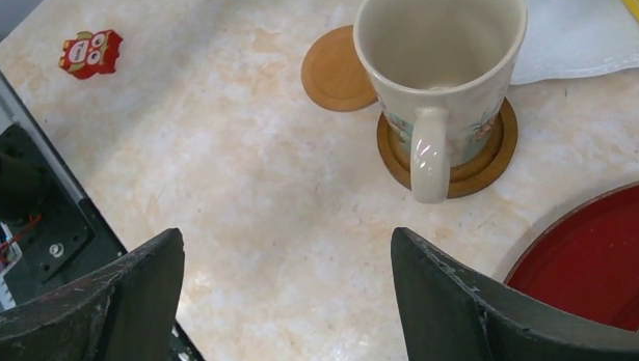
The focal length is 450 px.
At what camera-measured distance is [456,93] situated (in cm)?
23.4

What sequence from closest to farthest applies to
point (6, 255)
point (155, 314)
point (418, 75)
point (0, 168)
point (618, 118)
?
1. point (155, 314)
2. point (418, 75)
3. point (618, 118)
4. point (0, 168)
5. point (6, 255)

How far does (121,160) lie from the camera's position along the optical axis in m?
0.459

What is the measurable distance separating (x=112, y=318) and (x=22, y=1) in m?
0.712

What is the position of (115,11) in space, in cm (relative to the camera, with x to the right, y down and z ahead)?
(-25.0, -20.7, 53.4)

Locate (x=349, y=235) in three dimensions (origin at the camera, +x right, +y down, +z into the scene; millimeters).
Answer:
(24, 46, 372)

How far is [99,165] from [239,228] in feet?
0.605

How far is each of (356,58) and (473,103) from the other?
0.190m

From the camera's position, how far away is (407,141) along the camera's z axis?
12.38 inches

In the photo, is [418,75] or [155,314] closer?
[155,314]

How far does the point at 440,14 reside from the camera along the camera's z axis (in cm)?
29.0

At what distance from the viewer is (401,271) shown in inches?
5.39

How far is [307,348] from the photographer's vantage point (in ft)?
1.157

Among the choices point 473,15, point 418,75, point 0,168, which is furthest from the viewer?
point 0,168

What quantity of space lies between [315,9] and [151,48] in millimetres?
193

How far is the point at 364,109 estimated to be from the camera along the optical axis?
0.405 metres

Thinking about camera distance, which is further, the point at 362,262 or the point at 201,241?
the point at 201,241

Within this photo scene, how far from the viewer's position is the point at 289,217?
39.1 centimetres

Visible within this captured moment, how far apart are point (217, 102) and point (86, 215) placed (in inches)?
6.96

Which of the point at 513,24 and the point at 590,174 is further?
the point at 590,174

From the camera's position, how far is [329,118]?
0.411 metres

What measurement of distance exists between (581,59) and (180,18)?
402mm

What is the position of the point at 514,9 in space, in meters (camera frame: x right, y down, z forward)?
(0.105, -0.092, 0.243)
